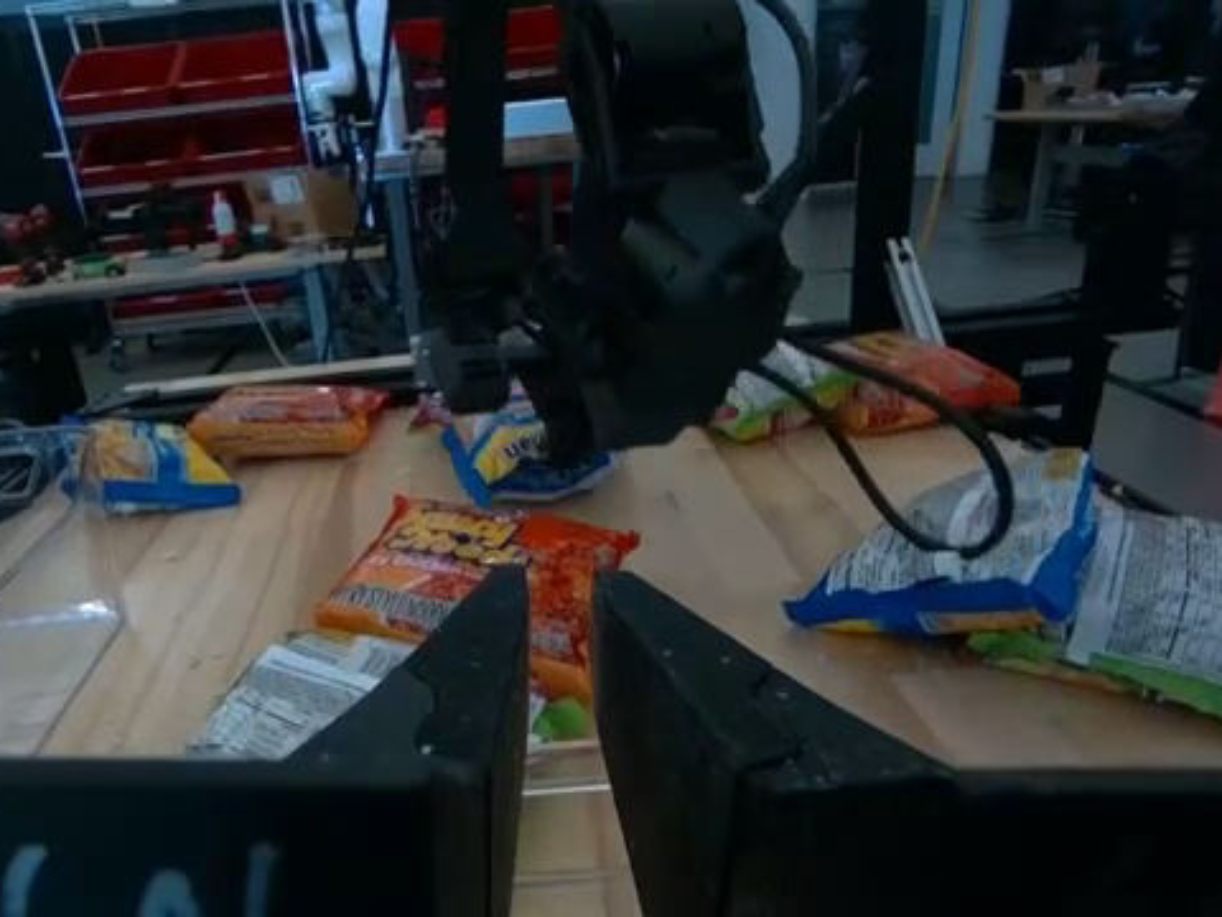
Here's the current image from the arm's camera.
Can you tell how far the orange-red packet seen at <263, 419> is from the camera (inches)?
About 26.1 in
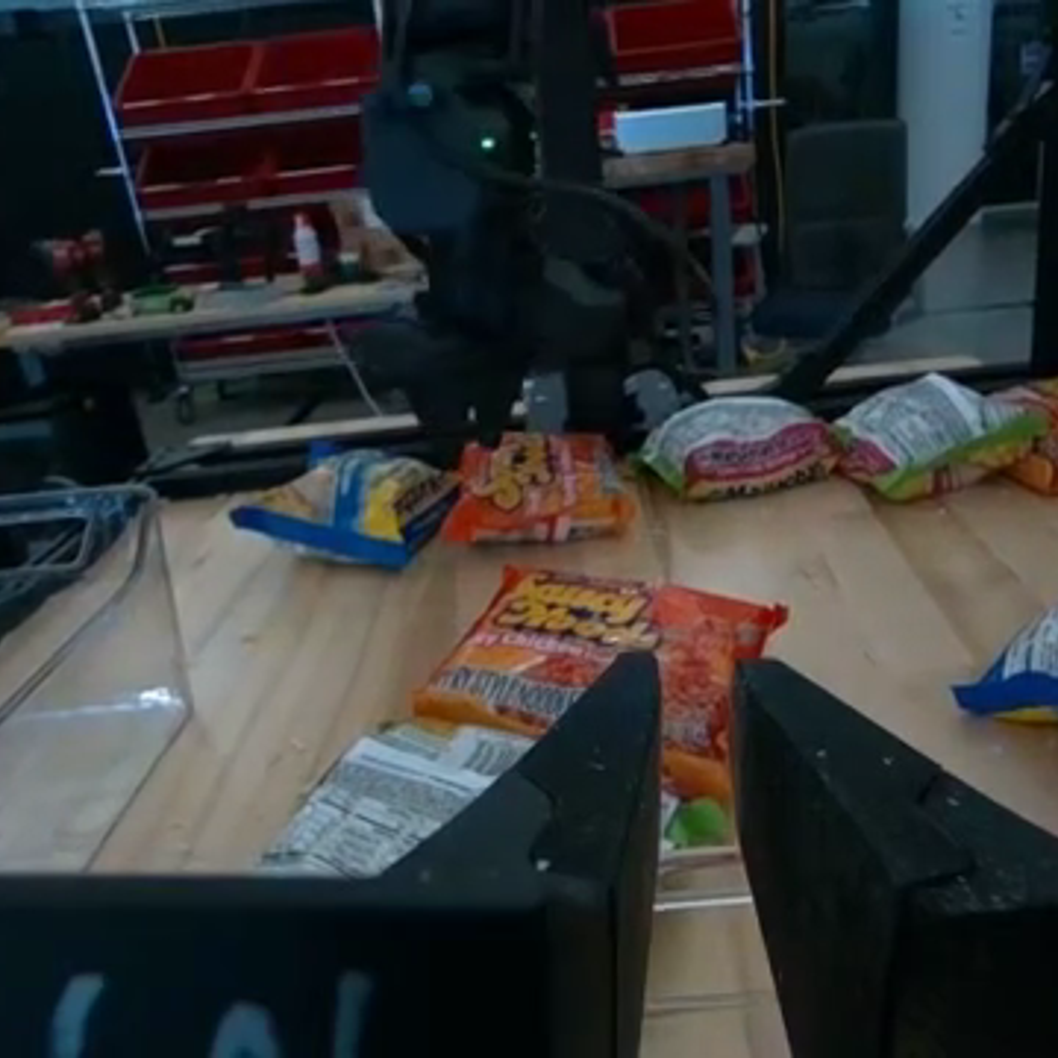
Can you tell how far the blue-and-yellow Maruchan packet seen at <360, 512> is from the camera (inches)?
About 23.3 in
